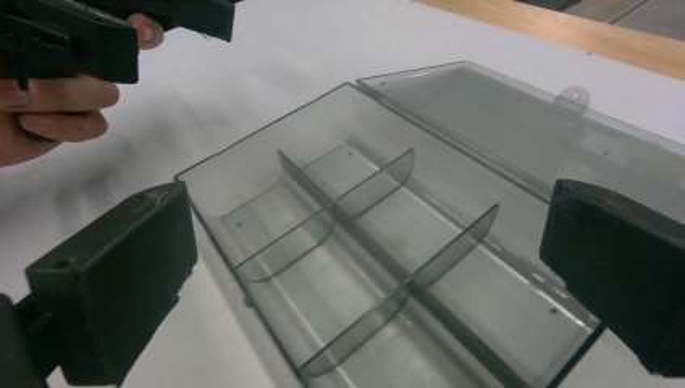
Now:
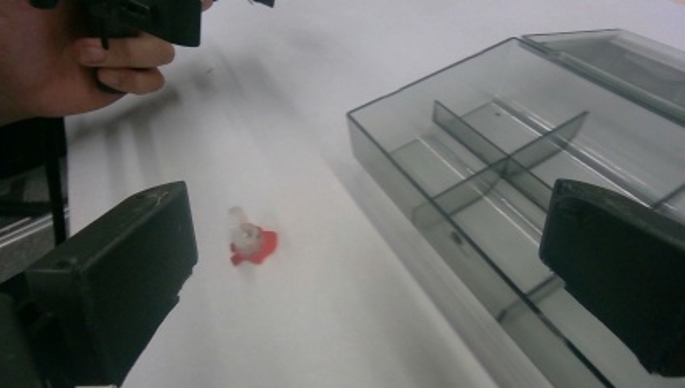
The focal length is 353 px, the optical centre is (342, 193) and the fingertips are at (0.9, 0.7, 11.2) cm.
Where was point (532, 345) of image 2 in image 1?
out of view
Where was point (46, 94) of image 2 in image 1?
out of view
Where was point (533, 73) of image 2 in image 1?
[373, 114]
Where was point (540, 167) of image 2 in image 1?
[379, 206]
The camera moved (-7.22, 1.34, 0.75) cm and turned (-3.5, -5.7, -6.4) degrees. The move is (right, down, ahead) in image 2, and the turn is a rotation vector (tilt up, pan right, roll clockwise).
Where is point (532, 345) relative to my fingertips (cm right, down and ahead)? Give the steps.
In image 1: out of view, so can't triangulate
Estimated depth ≈ 13.1 cm
Right of the camera = (x − centre x) × depth ÷ focal length = (532 − 342) × 13.1 ÷ 353 = 7.1 cm
Down from the camera = (y − centre y) × depth ÷ focal length = (345 − 193) × 13.1 ÷ 353 = 5.6 cm
Offset = (right, down, depth) − fingertips = (7.1, 5.6, 13.1) − (0.9, 0.7, 11.2) = (6.2, 4.9, 1.9) cm
Is that point where the fingertips would close? no
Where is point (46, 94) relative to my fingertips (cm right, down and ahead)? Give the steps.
In image 1: out of view, so can't triangulate
Estimated depth ≈ 23.9 cm
Right of the camera ≈ -20.3 cm
Down from the camera ≈ -6.8 cm
Offset = (right, down, depth) − fingertips = (-20.3, -6.8, 23.9) − (0.9, 0.7, 11.2) = (-21.2, -7.5, 12.7) cm
Is that point where the fingertips would close? no
